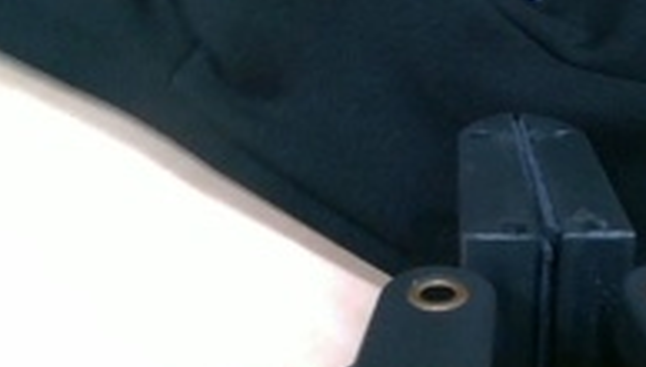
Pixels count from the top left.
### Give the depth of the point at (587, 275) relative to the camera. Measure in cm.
7.4 cm

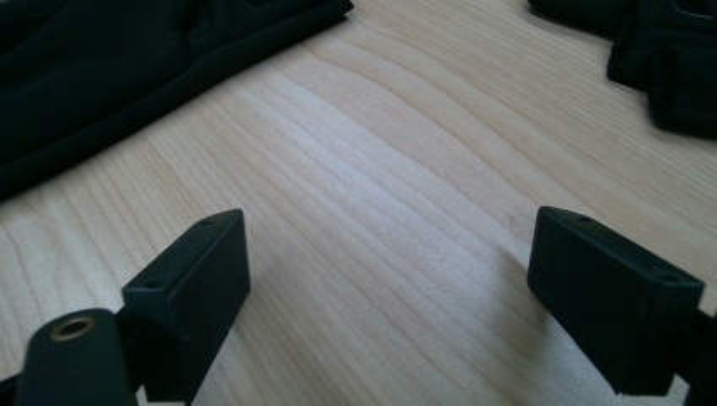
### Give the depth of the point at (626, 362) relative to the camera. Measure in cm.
6.1 cm

